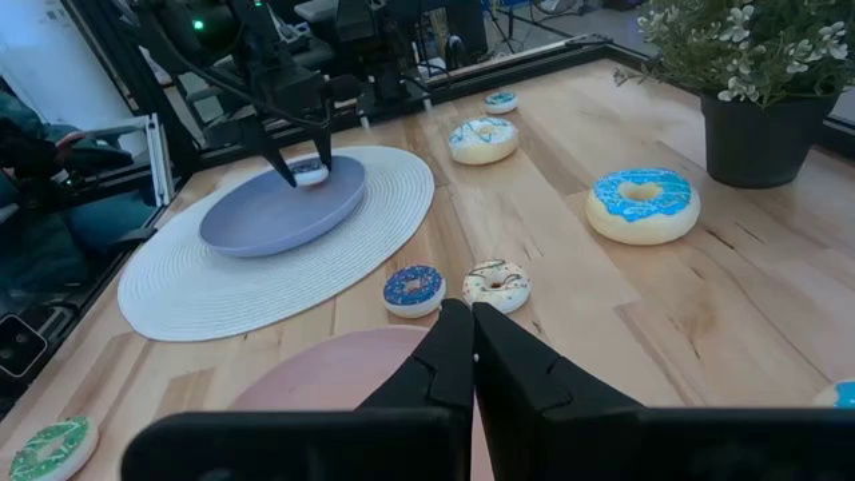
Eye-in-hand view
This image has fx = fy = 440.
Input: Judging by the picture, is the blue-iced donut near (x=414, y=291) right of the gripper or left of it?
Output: Left
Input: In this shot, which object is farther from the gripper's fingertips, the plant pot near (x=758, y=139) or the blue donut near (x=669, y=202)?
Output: The plant pot
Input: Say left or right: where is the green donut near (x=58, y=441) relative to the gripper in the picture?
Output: Left
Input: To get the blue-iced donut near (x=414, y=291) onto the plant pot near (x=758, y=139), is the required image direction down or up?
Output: Up
